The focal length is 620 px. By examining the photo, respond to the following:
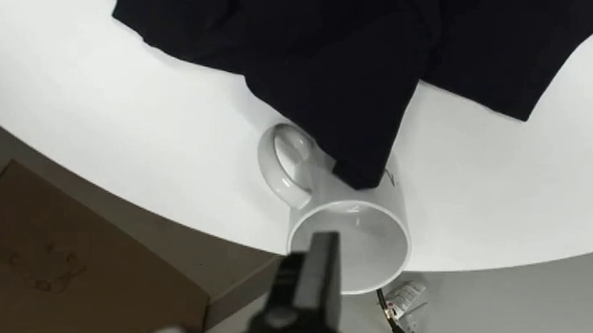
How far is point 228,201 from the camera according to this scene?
1.728 ft

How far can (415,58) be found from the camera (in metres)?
0.435

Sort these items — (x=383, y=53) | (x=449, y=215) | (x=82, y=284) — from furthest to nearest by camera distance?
(x=82, y=284) → (x=449, y=215) → (x=383, y=53)

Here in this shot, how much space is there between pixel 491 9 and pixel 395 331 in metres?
0.686

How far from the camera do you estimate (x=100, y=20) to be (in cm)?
44.5

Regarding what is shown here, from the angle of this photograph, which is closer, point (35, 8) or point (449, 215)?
point (35, 8)

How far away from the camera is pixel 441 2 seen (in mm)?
417

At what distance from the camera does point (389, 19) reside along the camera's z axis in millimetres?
422

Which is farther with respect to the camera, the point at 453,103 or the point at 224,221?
the point at 224,221

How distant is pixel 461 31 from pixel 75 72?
0.892 feet

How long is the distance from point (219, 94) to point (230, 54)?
0.122 ft

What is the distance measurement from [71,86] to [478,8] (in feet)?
0.955

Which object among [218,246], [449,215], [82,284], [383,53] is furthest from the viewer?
[218,246]

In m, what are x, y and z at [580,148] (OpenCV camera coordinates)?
(0.230, -0.015, 0.479)

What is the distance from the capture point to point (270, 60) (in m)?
0.442

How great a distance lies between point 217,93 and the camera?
47.0cm

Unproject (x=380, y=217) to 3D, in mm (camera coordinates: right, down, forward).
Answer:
(60, 36, 436)

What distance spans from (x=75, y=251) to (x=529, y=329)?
0.890 m

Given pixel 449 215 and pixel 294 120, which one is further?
pixel 449 215

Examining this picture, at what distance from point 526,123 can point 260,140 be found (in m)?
0.206

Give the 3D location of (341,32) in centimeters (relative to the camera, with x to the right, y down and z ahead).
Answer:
(3.1, -9.1, 42.7)

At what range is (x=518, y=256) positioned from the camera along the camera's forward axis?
0.547 m

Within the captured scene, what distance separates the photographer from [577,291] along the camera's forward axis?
82.7cm
